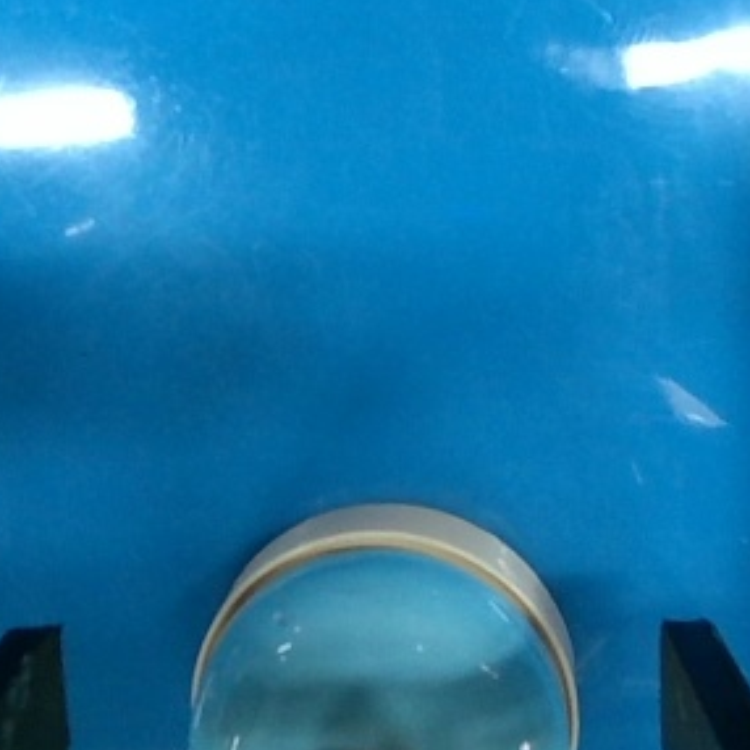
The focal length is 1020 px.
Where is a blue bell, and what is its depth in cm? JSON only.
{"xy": [378, 704], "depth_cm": 14.5}
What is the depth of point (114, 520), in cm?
17.9
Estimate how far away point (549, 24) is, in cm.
16.5
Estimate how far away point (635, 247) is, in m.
0.167
